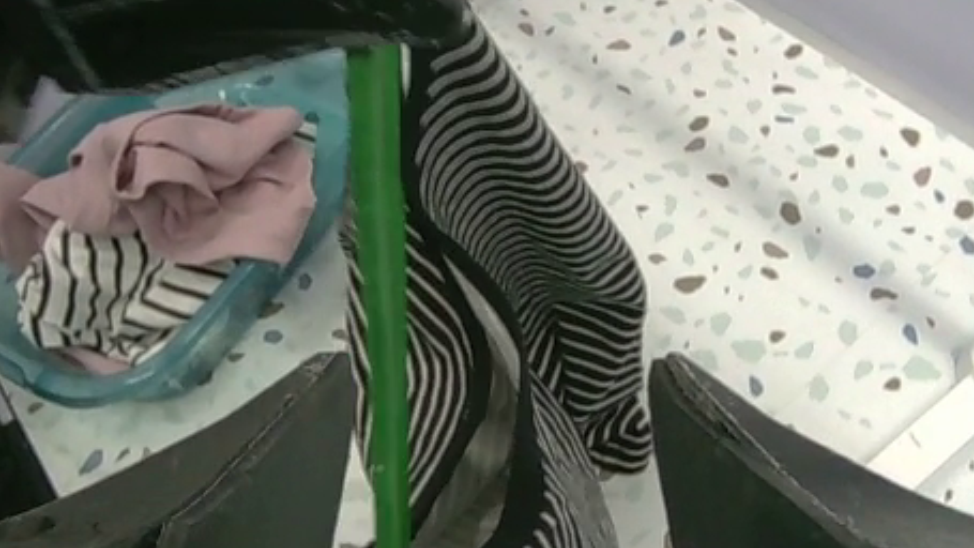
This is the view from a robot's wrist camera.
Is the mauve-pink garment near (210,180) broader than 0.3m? No.
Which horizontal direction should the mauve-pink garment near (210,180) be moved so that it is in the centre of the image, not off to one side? Right.
